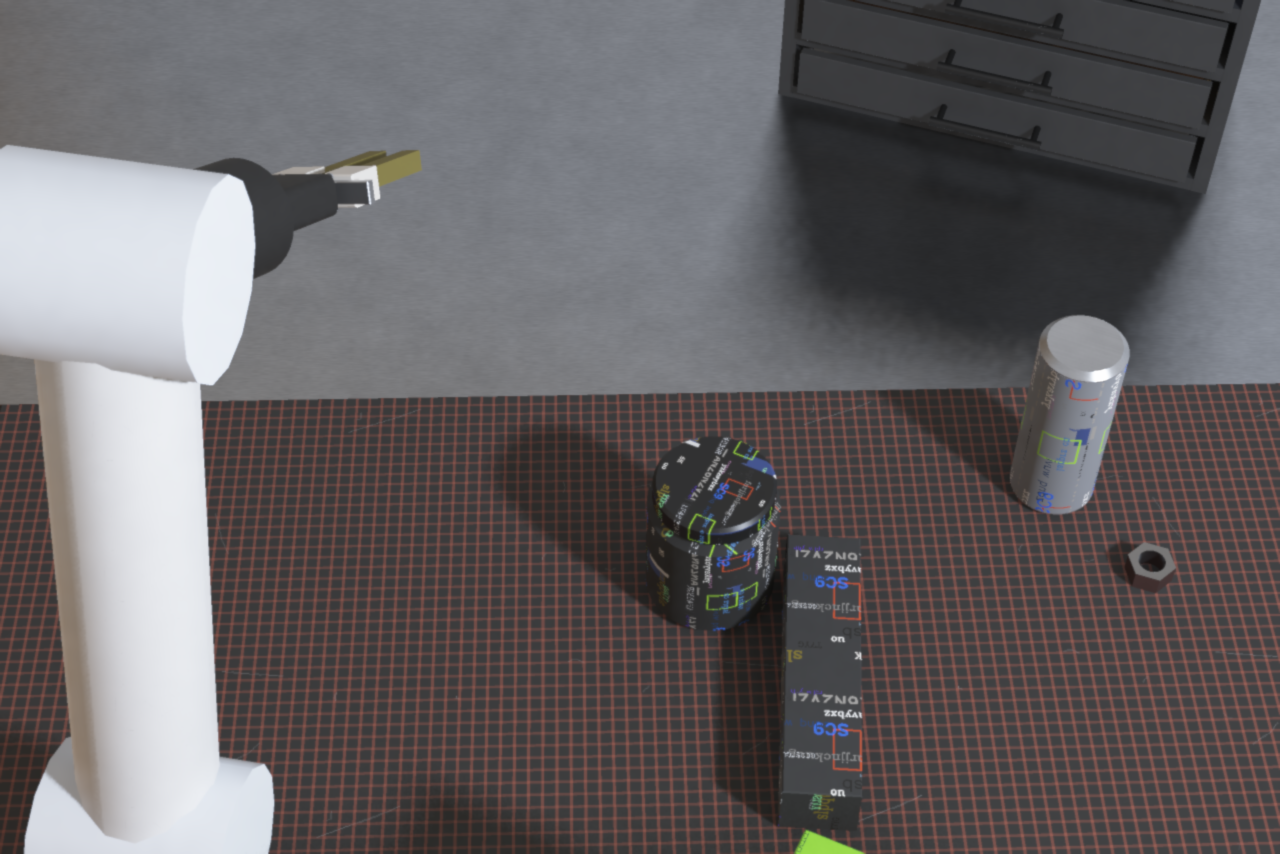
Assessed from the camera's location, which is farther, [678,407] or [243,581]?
[678,407]

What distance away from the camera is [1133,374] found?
232.4cm

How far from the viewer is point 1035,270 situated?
242.6cm

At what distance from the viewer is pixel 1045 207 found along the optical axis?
2.49 meters

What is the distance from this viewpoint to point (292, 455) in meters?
1.37

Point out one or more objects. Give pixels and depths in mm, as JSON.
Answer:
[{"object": "jar", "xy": [712, 533], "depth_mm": 1210}, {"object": "can", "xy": [1068, 413], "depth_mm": 1266}]

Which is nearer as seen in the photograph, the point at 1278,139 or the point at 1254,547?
the point at 1254,547

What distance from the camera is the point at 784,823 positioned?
1194 millimetres

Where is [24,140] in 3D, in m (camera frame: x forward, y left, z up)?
(2.556, 0.738, 0.344)

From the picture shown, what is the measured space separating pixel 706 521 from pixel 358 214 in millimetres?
1351

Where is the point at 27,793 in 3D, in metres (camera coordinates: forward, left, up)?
(1.209, 0.348, -0.208)

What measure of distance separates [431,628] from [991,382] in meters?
1.16

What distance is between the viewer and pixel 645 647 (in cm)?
127.6

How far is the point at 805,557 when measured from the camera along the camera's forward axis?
1.27 meters

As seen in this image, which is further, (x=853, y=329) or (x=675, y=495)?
(x=853, y=329)

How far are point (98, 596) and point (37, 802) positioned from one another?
0.14m

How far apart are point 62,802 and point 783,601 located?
45.9 centimetres

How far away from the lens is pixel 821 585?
1259 mm
